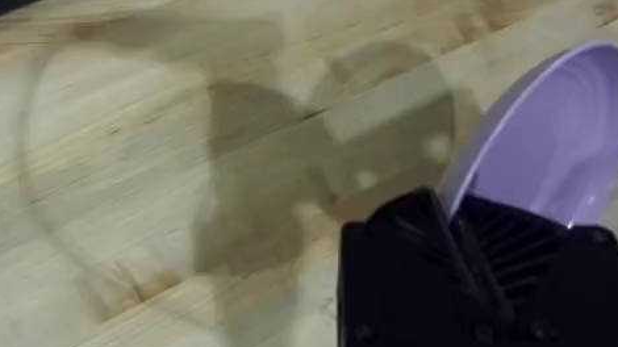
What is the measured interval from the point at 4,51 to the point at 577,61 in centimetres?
40.3

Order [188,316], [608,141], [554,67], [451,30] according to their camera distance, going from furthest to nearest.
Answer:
[451,30], [188,316], [608,141], [554,67]

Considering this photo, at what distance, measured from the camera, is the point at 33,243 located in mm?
407

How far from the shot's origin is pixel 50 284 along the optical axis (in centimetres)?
41.4

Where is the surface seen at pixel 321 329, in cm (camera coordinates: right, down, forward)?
(1.3, 15.9, 48.7)

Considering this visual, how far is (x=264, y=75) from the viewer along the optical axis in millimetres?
443

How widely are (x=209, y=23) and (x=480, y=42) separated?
27.9 cm

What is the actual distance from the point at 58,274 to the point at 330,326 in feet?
0.841

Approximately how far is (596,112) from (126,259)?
0.376 m

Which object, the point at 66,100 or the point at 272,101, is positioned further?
the point at 272,101

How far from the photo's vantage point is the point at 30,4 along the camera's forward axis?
0.389m

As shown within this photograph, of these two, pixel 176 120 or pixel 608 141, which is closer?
pixel 608 141

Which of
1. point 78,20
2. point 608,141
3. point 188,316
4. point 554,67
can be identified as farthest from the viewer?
point 188,316

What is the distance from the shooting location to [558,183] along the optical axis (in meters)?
0.233

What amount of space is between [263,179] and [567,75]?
0.294 m

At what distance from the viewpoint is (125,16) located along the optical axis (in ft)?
1.337

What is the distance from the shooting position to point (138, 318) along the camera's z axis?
43.7 centimetres

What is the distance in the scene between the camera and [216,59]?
0.431 metres

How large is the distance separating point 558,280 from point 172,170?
352 mm

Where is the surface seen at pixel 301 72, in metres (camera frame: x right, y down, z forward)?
(-0.006, -0.095, 0.453)

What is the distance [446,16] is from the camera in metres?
0.487

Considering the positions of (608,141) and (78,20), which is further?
(78,20)

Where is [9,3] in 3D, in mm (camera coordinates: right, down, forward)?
(-227, -129, 374)
